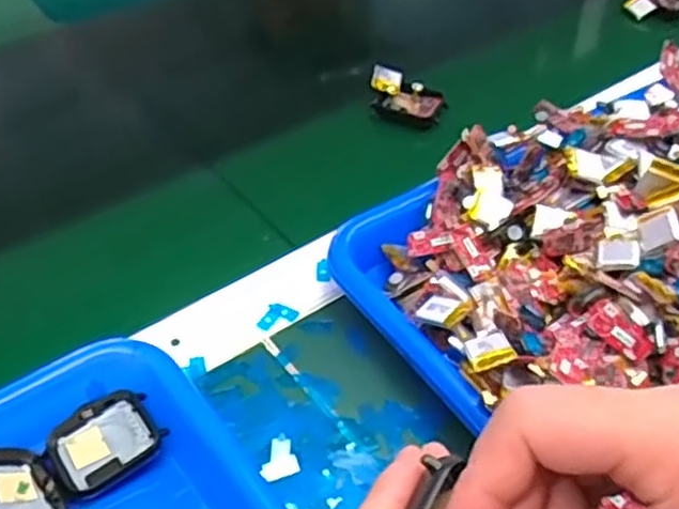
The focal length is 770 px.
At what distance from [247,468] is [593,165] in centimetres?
23.6

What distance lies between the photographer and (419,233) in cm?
40.8

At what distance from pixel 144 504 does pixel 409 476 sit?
0.157 meters

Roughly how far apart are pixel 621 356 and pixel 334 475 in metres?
0.137

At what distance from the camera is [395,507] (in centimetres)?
20.6

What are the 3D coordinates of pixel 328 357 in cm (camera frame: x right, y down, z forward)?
(-0.5, 5.2, 38.5)

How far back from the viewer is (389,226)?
41.6 centimetres

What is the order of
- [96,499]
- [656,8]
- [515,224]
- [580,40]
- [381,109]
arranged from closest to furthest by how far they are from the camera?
[96,499] → [515,224] → [381,109] → [656,8] → [580,40]

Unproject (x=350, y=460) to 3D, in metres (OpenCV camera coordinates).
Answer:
(0.005, 0.093, 0.346)

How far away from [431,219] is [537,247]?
0.058m

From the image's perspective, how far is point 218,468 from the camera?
1.021 ft

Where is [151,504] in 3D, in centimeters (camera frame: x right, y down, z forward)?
(-8.0, 10.6, 32.4)

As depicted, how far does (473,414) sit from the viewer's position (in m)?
0.330

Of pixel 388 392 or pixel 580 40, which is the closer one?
pixel 388 392

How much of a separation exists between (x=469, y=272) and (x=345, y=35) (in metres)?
0.949

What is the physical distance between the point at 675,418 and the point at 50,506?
0.248 m

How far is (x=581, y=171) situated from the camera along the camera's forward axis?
1.309ft

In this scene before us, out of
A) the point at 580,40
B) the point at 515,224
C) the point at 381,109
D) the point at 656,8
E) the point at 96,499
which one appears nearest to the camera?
the point at 96,499

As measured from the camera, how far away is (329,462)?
34.6 cm

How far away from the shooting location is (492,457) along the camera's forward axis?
0.199 meters

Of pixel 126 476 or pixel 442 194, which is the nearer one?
pixel 126 476

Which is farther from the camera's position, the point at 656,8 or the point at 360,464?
the point at 656,8

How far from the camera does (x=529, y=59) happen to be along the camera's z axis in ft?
4.783
